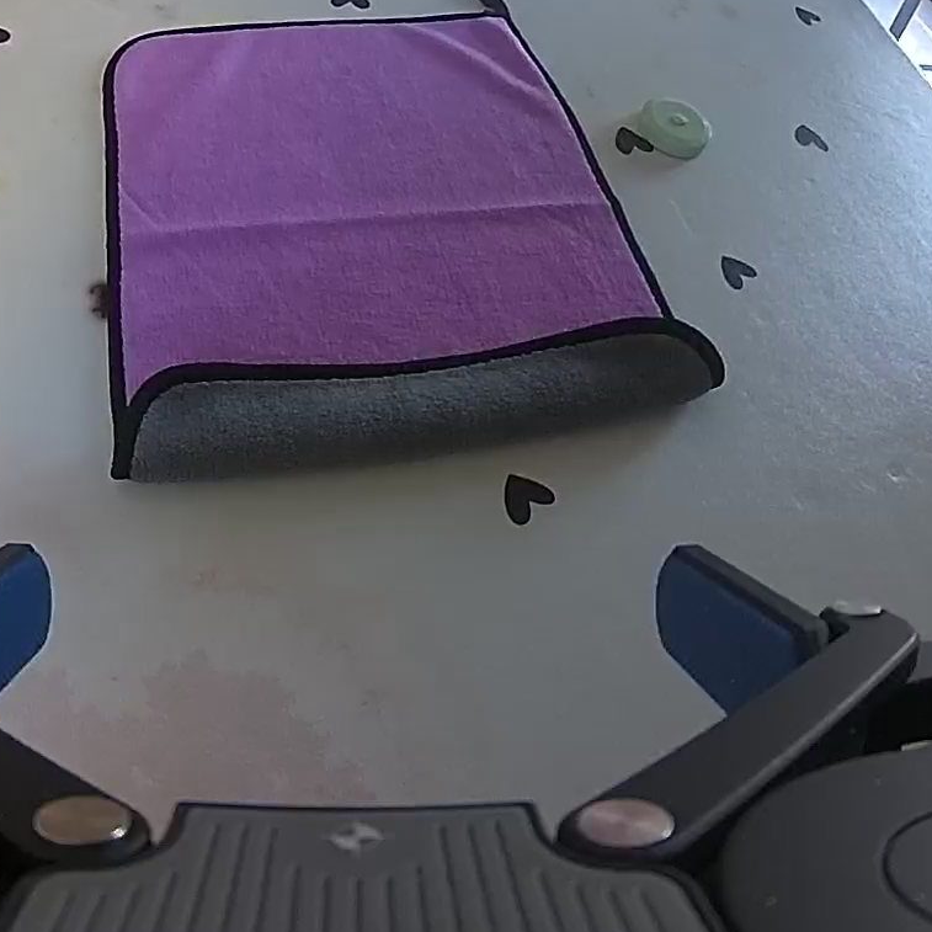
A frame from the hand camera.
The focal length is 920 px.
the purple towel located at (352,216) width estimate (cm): 29.1
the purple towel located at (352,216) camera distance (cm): 50.1
